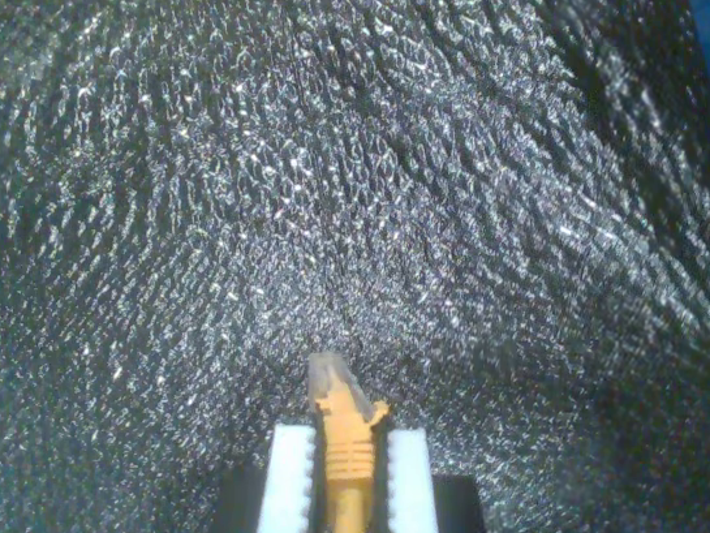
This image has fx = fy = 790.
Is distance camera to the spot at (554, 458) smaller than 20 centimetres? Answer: No.
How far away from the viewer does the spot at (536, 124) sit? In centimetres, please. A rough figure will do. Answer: 41 centimetres.
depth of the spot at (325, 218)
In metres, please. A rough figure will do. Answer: 0.40 metres.
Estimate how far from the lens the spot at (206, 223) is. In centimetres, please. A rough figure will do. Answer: 40 centimetres.
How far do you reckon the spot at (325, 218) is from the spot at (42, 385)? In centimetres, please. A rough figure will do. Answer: 16 centimetres.
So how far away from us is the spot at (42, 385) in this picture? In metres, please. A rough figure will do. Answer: 0.37 metres.
